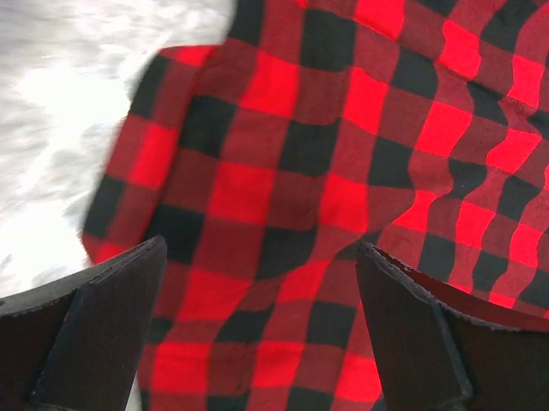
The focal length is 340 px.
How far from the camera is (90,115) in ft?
0.68

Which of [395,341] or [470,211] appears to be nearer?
[395,341]

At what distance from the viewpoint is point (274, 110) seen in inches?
9.17

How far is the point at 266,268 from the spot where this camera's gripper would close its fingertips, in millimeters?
99

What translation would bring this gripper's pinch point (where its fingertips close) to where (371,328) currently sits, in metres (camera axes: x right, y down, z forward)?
(0.043, 0.028, -0.024)

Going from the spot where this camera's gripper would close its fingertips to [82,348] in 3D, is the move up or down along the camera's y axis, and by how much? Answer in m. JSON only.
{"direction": "down", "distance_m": 0.019}

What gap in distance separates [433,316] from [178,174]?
179 mm

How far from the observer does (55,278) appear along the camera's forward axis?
0.718ft

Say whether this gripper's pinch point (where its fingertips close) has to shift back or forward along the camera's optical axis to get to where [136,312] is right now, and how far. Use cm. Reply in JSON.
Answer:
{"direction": "back", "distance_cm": 3.1}

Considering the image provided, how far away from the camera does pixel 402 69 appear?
0.26 m

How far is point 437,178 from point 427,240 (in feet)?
0.18

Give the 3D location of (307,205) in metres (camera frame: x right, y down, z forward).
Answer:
(0.025, -0.001, 0.249)

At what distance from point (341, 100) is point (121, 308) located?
0.20 metres

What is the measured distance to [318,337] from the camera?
281mm

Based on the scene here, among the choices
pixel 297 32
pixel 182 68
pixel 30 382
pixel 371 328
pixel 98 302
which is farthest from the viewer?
pixel 297 32

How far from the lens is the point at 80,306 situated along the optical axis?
0.08 m

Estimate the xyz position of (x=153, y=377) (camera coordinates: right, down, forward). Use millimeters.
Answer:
(-85, 121, 237)

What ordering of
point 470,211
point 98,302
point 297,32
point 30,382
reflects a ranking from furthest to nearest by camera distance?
point 470,211 > point 297,32 > point 98,302 > point 30,382

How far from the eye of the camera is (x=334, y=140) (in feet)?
0.80

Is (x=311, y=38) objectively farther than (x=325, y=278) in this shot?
No

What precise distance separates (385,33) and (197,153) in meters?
0.17

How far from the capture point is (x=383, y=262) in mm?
115

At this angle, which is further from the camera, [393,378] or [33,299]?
[393,378]

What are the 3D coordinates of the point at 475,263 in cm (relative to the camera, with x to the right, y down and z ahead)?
(19.6, 5.4, 32.1)

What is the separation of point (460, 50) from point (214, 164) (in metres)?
0.22

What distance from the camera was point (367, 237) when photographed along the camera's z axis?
0.882 feet

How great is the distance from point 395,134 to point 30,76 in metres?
0.25
